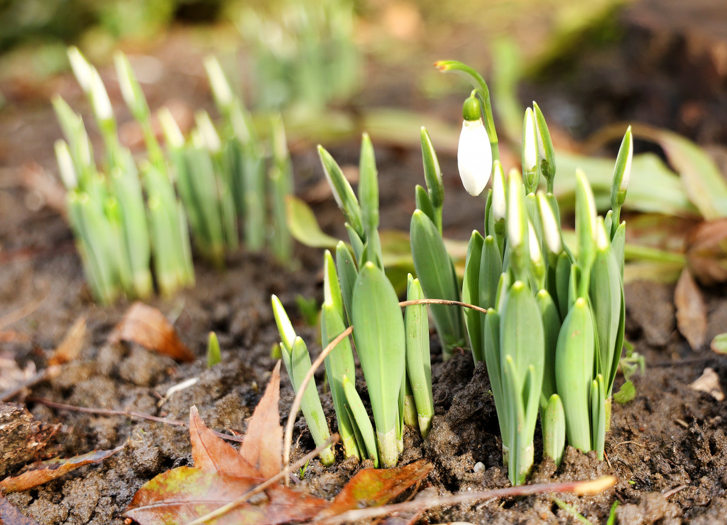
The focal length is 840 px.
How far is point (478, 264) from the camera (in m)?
0.221
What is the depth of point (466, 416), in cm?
22.7
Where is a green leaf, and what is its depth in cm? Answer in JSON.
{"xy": [380, 353], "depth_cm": 20.1}
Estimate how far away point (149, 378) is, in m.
0.284
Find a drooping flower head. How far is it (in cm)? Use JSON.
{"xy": [474, 149], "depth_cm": 19.9}
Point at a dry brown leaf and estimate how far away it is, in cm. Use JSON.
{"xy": [213, 495], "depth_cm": 20.7}
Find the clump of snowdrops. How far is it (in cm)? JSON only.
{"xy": [499, 300], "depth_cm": 19.6}
